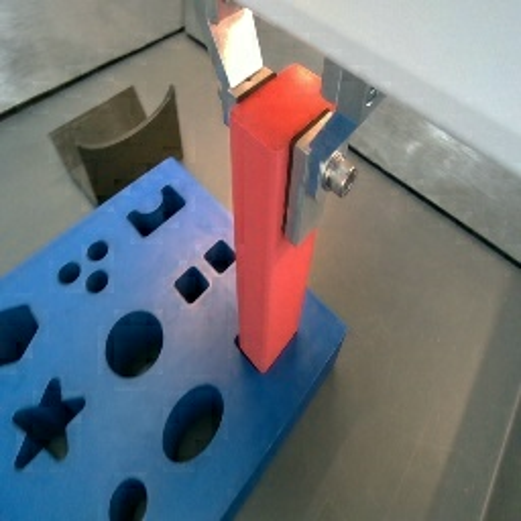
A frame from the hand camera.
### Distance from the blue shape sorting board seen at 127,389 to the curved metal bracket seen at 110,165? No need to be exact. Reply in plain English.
Looks like 0.20 metres.

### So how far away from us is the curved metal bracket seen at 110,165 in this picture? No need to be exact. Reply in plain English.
0.35 metres, roughly.

